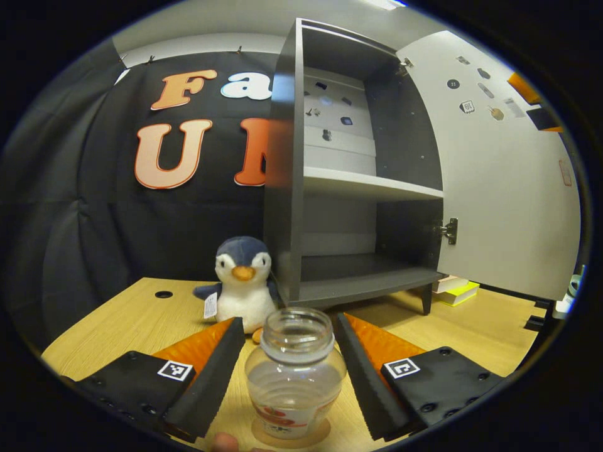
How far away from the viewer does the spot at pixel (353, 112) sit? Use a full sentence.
Seen from the camera, the spot at pixel (353, 112) lies at a depth of 60.5 cm.

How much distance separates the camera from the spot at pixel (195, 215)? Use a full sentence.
The z-distance from the camera to the spot at pixel (195, 215) is 61.7 cm.

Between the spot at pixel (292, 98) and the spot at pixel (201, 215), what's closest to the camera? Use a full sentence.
In the comparison between the spot at pixel (292, 98) and the spot at pixel (201, 215), the closer to the camera is the spot at pixel (292, 98).

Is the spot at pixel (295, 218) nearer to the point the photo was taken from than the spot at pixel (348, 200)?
Yes.

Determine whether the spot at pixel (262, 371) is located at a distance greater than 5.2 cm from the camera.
Yes.

